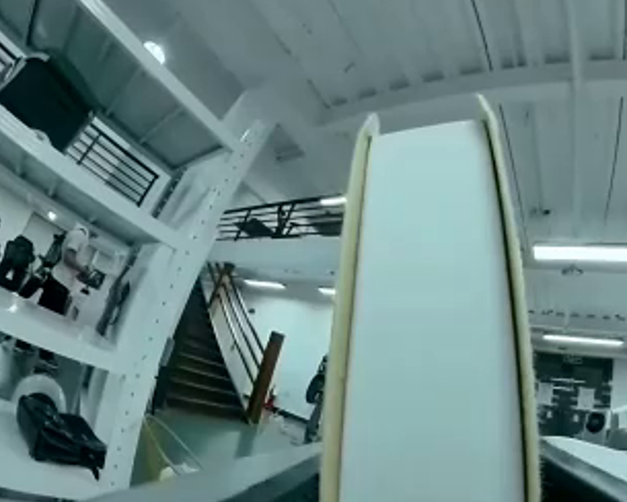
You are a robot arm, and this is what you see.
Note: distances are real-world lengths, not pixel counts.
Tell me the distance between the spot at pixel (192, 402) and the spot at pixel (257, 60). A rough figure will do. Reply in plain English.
Straight line: 3.5 metres.
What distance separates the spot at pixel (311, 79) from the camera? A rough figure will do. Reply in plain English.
It's about 2.1 metres away.
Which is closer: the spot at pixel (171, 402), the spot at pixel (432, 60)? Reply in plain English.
the spot at pixel (432, 60)
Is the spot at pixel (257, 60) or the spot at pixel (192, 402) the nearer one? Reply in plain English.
the spot at pixel (257, 60)
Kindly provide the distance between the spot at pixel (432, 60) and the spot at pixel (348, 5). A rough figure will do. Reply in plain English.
The distance is about 0.6 metres.
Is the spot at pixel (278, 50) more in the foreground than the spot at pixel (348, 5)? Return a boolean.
false
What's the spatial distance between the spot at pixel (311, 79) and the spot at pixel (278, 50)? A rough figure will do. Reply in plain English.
I get 0.3 metres.
